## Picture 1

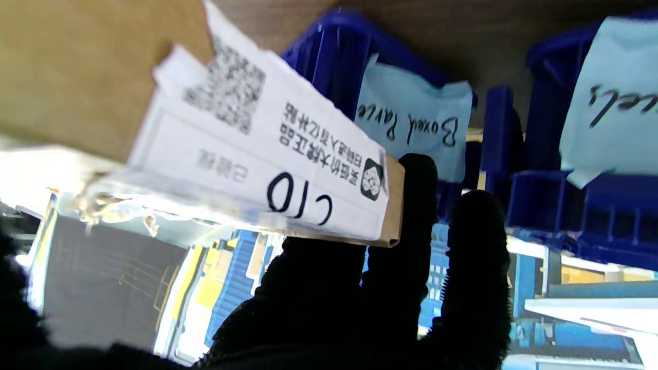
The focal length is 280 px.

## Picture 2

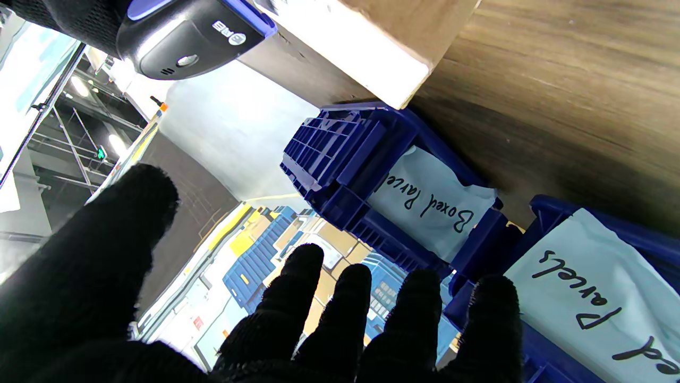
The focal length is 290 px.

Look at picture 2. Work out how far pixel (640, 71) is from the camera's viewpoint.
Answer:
about 4.6 inches
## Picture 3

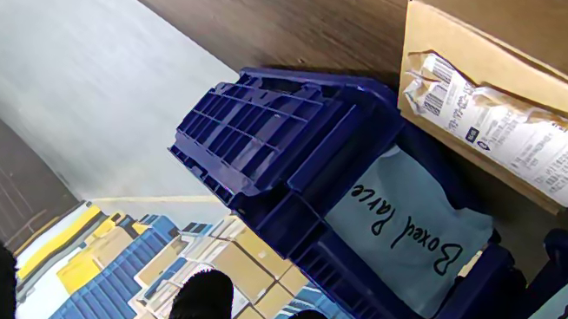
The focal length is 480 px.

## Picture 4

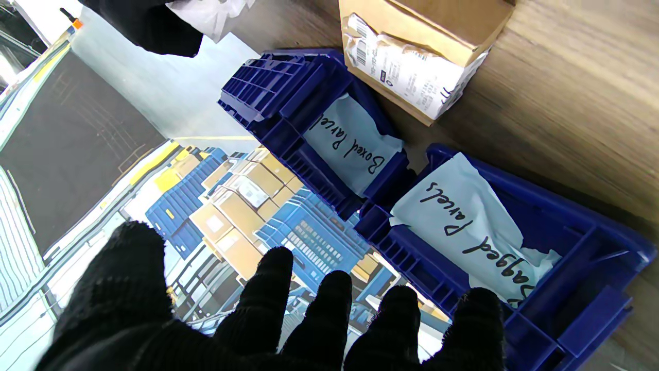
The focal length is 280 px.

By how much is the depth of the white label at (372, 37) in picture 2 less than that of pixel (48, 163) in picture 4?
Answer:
24.3 inches
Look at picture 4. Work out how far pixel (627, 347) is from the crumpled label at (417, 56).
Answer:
about 20.2 inches
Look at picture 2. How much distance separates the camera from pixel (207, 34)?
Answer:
about 6.5 inches
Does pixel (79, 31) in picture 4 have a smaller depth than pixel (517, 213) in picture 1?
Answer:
no
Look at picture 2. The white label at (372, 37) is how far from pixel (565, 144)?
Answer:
about 5.8 inches
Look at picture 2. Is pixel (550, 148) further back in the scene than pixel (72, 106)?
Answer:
no
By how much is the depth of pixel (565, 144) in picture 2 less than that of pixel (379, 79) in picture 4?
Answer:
2.5 inches
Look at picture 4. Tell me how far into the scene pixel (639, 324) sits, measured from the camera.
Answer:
about 12.3 inches
